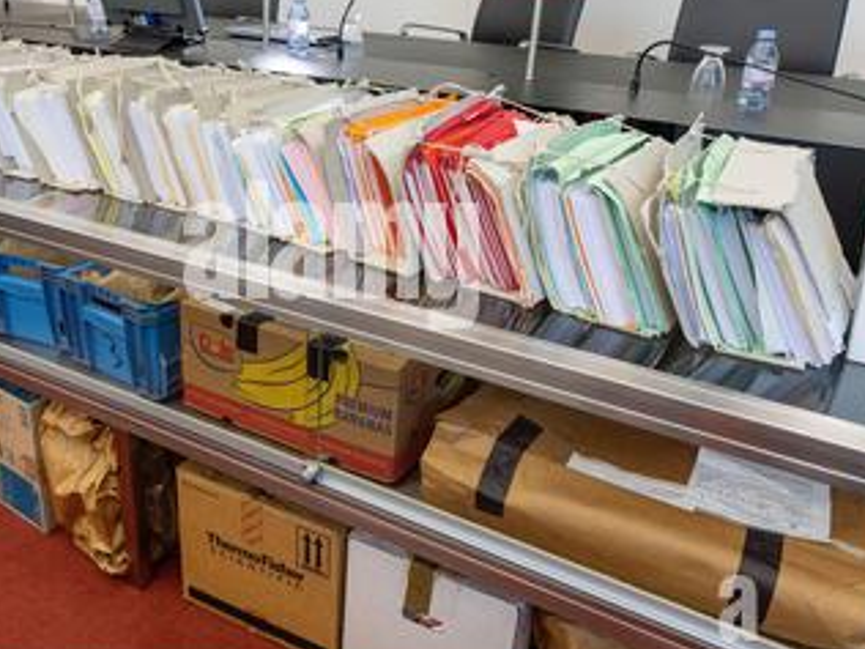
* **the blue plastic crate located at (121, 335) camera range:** 6 feet
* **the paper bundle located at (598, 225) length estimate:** 1 foot
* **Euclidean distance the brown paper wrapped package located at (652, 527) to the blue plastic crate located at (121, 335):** 3 feet
